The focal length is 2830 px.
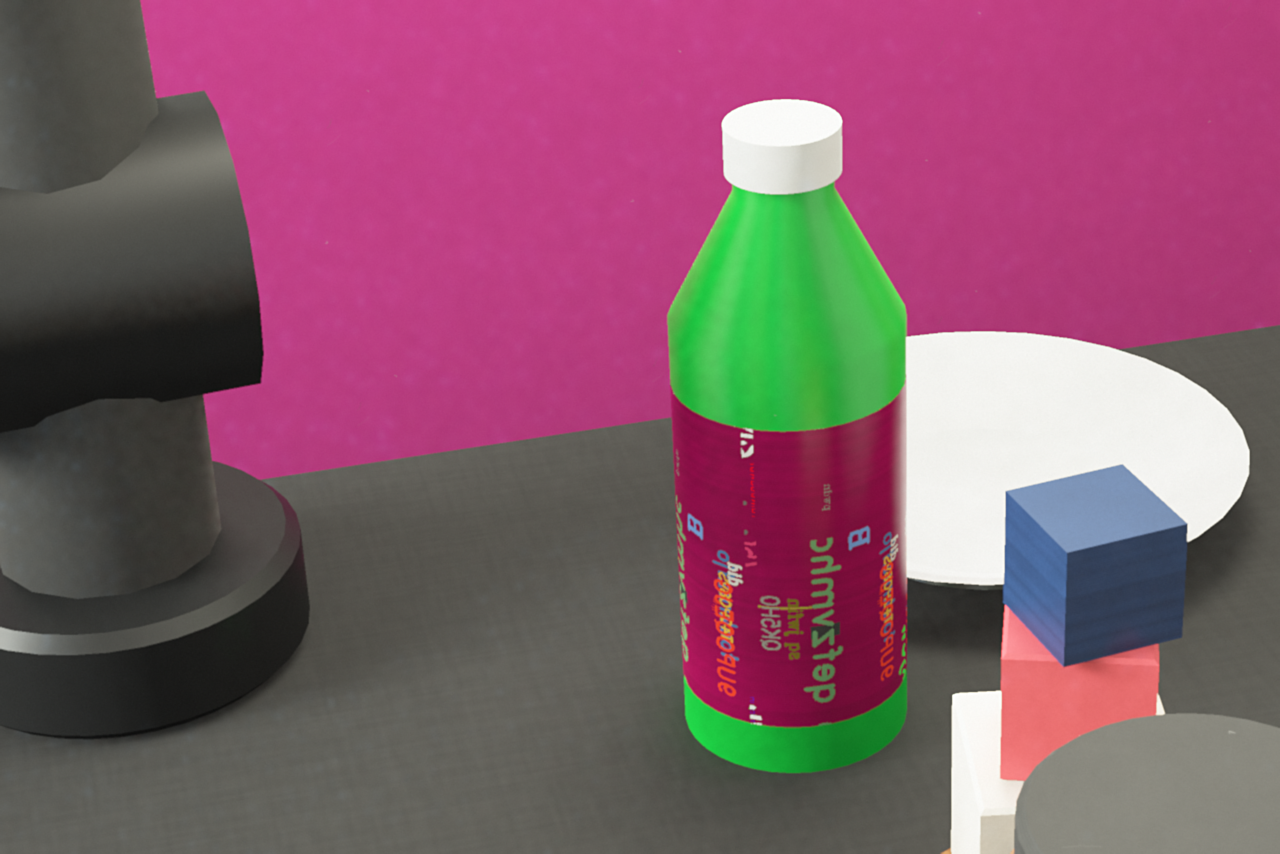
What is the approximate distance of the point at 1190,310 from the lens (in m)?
1.234

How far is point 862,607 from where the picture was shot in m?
0.751

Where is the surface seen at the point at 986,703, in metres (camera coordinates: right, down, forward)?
(0.078, 0.062, 0.638)

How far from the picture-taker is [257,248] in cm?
112.0

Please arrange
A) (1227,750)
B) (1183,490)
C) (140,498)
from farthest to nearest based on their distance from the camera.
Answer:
(1183,490) > (140,498) > (1227,750)

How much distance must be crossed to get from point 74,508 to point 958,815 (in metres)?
0.278

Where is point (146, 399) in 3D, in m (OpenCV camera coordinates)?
(-0.136, -0.008, 0.780)

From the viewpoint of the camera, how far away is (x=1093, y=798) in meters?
0.510

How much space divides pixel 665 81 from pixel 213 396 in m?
0.222

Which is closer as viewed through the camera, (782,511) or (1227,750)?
(1227,750)

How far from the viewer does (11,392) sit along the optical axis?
0.756 meters

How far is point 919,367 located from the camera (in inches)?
37.07

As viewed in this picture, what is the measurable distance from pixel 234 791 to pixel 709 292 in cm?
19.4

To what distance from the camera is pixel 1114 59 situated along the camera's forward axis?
1.169 m

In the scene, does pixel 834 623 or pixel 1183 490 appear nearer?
pixel 834 623

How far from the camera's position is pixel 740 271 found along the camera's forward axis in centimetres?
71.5

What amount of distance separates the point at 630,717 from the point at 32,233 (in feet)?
0.697
